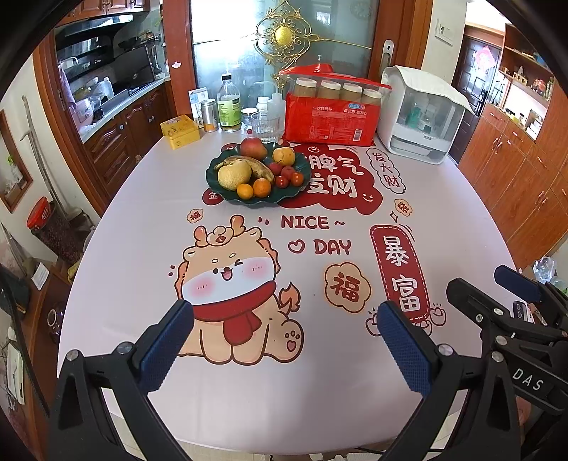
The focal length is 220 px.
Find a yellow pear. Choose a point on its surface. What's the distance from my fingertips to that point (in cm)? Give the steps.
Where the fingertips would meet: pixel (282, 297), depth ≈ 13.1 cm
Yellow pear: pixel (284, 156), depth ≈ 47.7 cm
Forward = object depth − fingertip depth = 47.7 − 13.1 = 34.6 cm
Right of the fingertips ≈ 0.4 cm
Down from the fingertips ≈ -22.8 cm
Total distance = √(forward² + right² + down²) = √(34.6² + 0.4² + (-22.8)²) = 41.4 cm
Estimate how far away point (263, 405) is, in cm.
23.4
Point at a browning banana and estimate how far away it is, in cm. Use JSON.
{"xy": [254, 167], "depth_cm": 46.2}
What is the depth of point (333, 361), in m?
0.273
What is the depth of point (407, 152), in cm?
60.5
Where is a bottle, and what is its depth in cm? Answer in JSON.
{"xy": [228, 105], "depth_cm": 56.6}
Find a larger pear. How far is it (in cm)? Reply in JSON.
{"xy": [234, 176], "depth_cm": 42.1}
